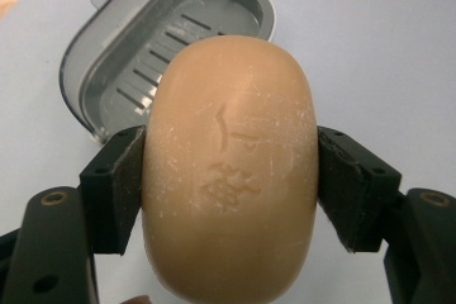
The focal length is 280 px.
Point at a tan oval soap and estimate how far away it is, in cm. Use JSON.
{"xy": [231, 156], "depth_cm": 7.6}
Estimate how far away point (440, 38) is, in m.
0.205
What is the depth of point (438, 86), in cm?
19.9
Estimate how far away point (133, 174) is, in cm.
8.6
